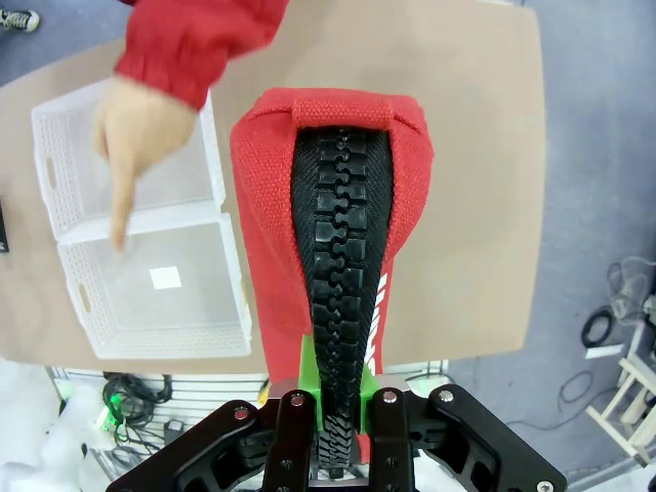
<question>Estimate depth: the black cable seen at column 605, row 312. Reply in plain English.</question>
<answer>It's 1643 millimeters away.</answer>
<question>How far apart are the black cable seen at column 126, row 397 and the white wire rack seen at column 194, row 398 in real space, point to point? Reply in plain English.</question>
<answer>Looks like 189 millimeters.</answer>
